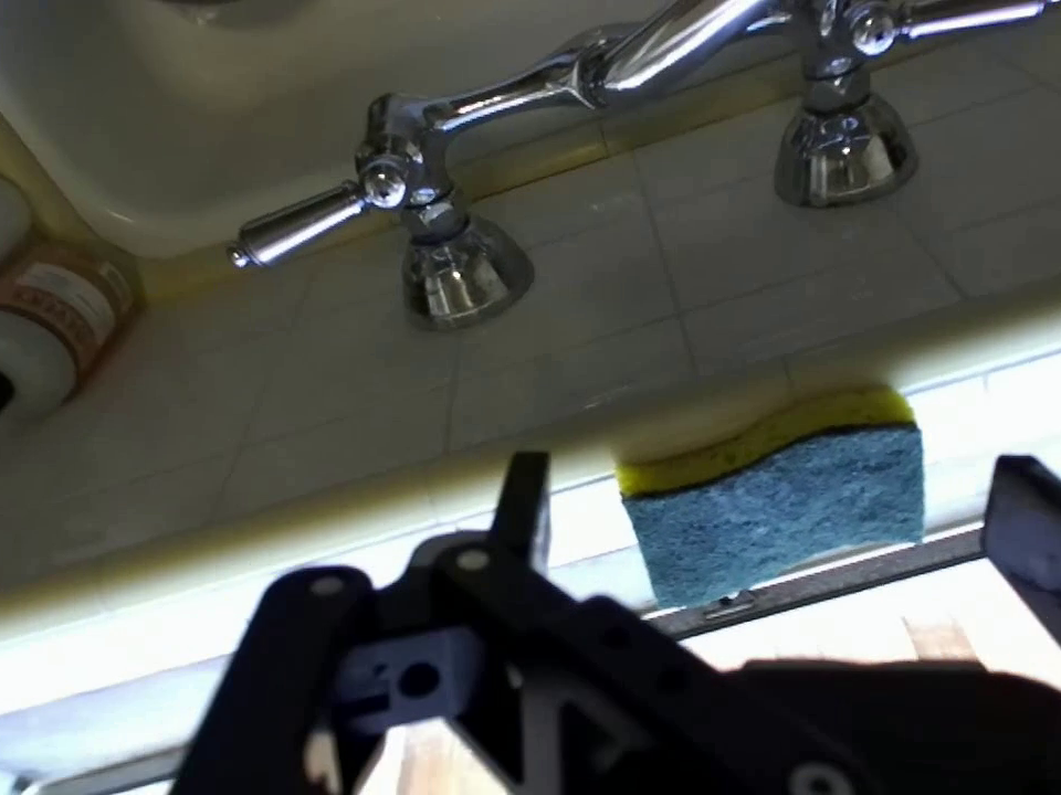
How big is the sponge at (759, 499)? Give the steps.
Real size ≈ 11.1 cm
Opposite edges: (636, 535), (922, 453)
Apparent size = √((922 − 636)² + (535 − 453)²) = 298 px
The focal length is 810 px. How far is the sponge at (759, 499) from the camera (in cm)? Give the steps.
Depth = focal length × real size / apparent size = 810 × 11.1 / 298 = 30.2 cm
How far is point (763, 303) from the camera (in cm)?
35.1
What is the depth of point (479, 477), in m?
0.33
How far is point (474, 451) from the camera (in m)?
0.33
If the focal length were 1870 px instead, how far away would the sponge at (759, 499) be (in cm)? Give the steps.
Depth = focal length × real size / apparent size = 1870 × 11.1 / 298 = 69.7 cm
